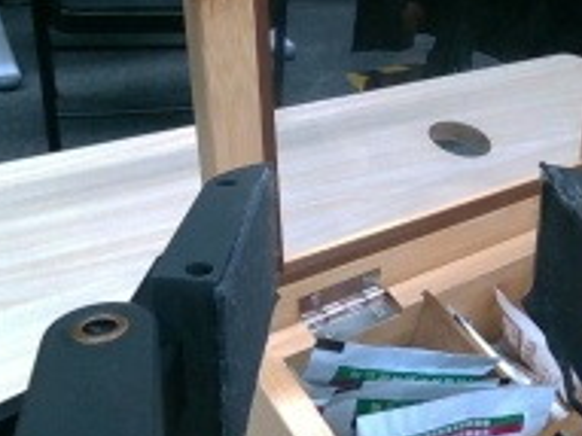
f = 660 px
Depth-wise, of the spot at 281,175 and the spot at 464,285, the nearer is the spot at 281,175.
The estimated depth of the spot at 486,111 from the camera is 27.4 centimetres.
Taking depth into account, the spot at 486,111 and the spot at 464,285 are 7.4 centimetres apart.
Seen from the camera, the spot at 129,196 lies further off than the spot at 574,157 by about 8.9 centimetres.
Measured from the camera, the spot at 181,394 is 7.9 centimetres away.
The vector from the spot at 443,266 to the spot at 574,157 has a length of 10.1 centimetres.
